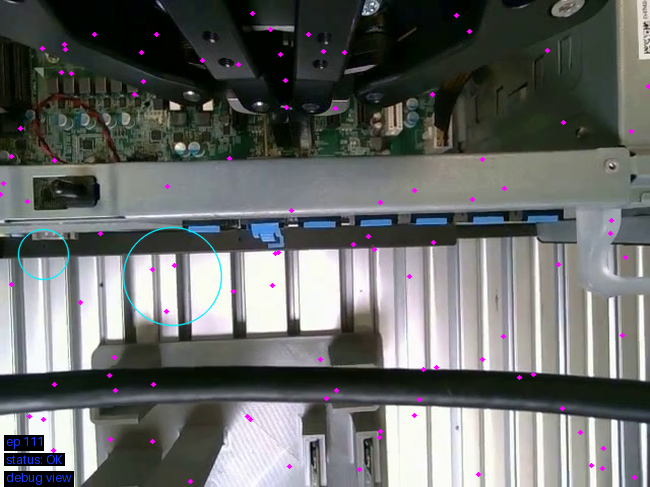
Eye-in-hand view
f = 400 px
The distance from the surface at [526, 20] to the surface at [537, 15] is 0.2 cm.
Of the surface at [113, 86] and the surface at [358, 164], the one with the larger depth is the surface at [113, 86].
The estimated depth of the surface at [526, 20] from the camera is 7.6 cm.
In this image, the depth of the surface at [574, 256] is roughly 29.1 cm.
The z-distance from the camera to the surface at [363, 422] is 27.2 cm.
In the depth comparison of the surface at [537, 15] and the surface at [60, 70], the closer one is the surface at [537, 15].
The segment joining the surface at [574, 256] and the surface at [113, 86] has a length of 34.2 cm.
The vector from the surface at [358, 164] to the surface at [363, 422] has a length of 21.4 cm.
